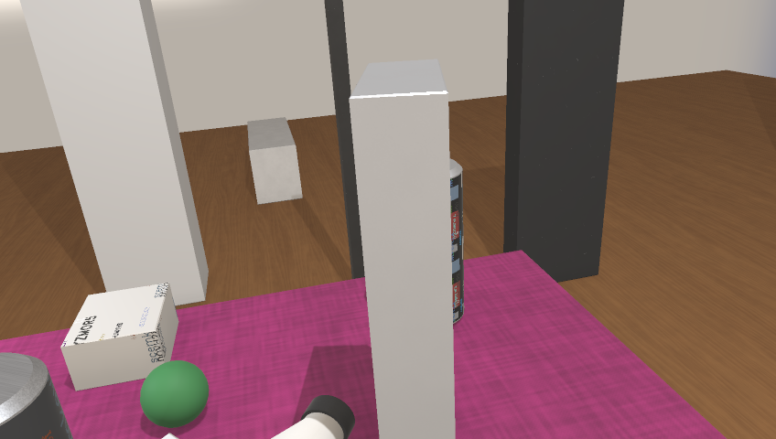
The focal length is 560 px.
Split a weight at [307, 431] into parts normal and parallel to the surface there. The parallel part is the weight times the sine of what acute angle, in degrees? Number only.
22
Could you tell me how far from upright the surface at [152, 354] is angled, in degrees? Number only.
0
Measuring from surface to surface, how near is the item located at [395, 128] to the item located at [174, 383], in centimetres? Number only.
12.1
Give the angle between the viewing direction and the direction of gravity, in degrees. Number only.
67
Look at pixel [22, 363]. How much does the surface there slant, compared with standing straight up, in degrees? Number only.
90
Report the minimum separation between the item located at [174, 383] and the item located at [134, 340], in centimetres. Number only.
3.4
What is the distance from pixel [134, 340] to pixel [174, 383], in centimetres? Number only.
7.5
